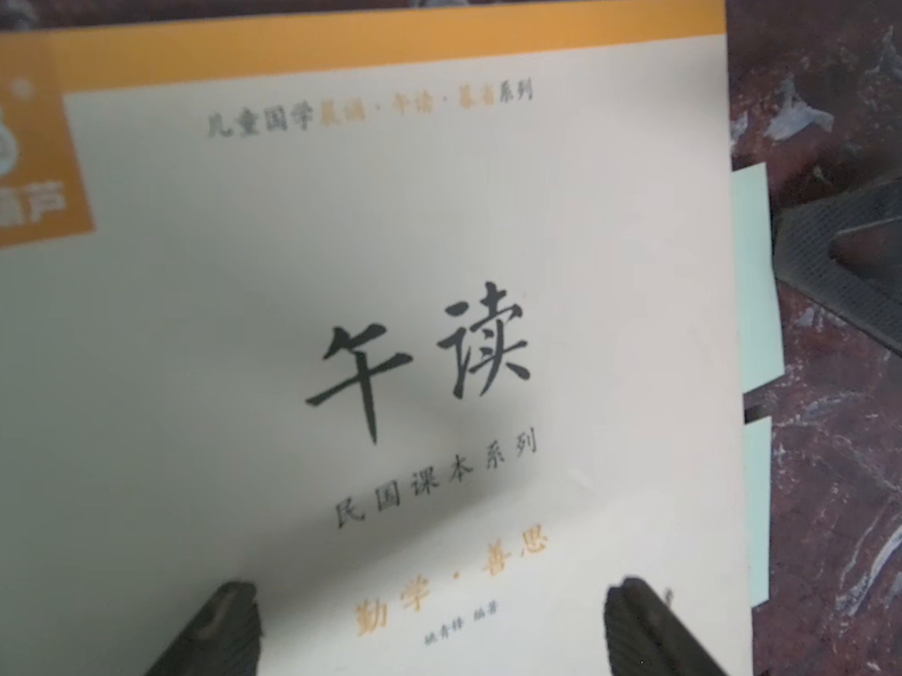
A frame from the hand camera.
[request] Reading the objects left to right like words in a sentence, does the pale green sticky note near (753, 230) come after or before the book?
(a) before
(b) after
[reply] (b)
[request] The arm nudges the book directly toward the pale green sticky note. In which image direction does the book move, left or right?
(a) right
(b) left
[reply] (a)
